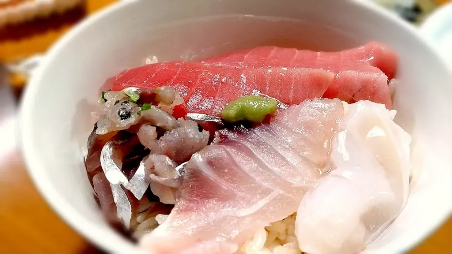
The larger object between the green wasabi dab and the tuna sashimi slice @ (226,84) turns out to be the tuna sashimi slice.
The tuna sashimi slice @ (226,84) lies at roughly 7.1 inches from the camera.
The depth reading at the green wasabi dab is 6.5 inches.
